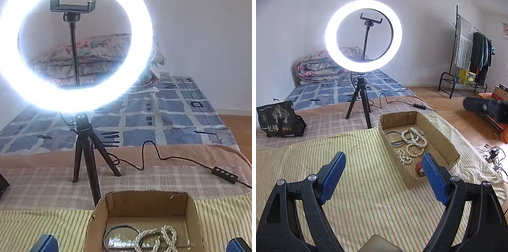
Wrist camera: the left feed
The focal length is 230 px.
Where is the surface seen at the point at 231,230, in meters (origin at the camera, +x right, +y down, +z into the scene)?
(0.199, 0.188, 0.356)

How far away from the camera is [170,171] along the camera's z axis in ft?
1.807

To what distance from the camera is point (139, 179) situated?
53.5cm

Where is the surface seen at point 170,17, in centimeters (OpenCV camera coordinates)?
(29.6, -79.3, 146.8)

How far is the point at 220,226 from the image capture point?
36.9 cm

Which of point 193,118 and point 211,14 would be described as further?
point 211,14

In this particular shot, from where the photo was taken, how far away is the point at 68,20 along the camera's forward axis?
12.87 inches

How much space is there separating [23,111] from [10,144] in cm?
43.4

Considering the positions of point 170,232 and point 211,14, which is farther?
point 211,14

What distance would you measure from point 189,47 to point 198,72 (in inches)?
8.01

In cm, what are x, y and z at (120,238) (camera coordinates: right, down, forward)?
(-1.2, 19.9, 36.4)

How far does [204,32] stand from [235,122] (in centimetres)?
71.9

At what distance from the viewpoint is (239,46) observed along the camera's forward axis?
4.865ft

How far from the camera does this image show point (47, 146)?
2.459ft

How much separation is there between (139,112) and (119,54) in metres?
0.353

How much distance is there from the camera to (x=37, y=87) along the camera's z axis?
1.241 ft

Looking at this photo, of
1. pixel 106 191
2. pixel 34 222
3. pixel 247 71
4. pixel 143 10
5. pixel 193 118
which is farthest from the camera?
pixel 247 71

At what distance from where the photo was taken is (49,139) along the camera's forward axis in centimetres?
79.9

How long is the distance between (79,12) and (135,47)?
10.9cm

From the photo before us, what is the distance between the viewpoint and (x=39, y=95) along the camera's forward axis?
1.260ft

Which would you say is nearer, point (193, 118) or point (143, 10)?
point (143, 10)

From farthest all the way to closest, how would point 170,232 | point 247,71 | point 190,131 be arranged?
point 247,71
point 190,131
point 170,232

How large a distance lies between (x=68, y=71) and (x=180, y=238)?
3.469 feet
